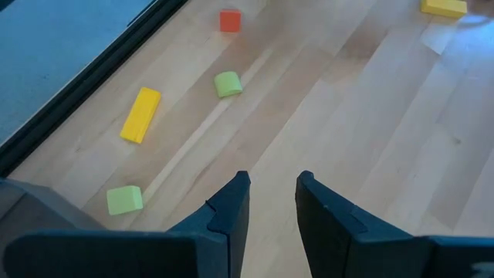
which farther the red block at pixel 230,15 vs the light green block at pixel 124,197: red block
